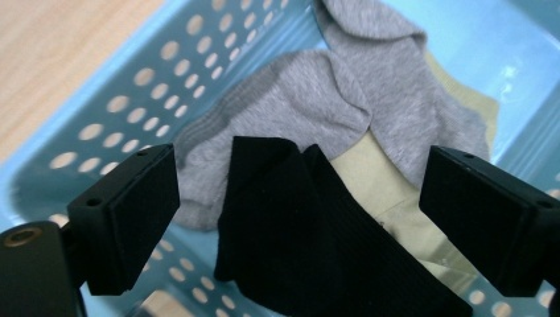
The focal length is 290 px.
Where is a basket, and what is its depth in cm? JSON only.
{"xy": [205, 41], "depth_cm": 13.5}
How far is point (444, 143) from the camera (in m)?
0.163
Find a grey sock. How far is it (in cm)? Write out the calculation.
Location: (321, 95)
Opposite edges: (181, 132), (434, 80)
Span in the image = sqrt((434 - 181)**2 + (132 - 80)**2) = 258 px
Actual span ~ 15.5 cm
Depth = focal length * actual span / span in the image = 290 * 15.5 / 258 = 17.4 cm
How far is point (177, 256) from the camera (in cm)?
15.4
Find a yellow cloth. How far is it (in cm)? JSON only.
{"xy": [382, 190], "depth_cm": 17.7}
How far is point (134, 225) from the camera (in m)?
0.073
